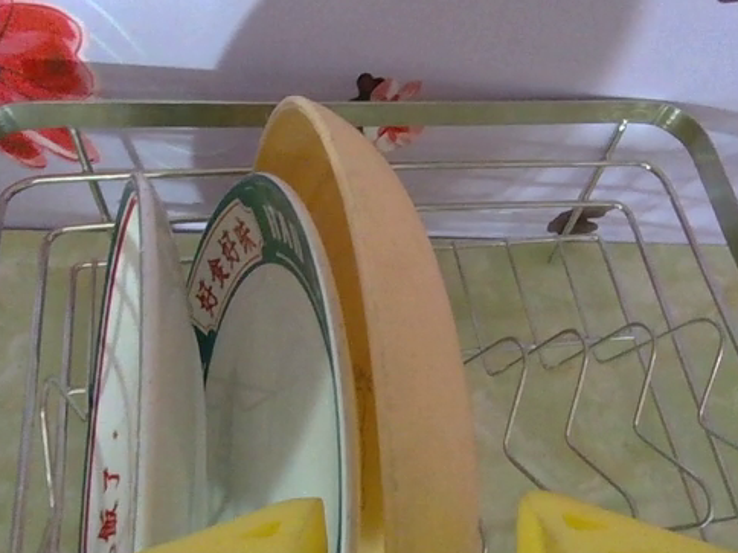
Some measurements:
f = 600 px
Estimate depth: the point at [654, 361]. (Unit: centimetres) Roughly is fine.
33 cm
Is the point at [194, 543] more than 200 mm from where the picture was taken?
no
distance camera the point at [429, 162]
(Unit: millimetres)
293 mm
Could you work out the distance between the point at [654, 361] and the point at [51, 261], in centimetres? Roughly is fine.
33 cm
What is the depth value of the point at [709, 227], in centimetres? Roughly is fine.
36 cm
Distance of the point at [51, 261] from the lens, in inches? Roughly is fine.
12 in
